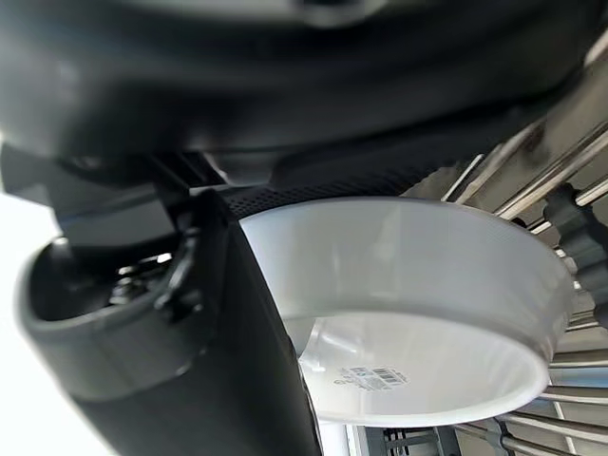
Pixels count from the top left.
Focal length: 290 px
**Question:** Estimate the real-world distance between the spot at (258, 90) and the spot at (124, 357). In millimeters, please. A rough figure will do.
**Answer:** 49

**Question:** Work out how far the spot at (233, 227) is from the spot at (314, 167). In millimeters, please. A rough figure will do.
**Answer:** 24

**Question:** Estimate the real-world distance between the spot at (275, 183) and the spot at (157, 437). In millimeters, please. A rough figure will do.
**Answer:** 56

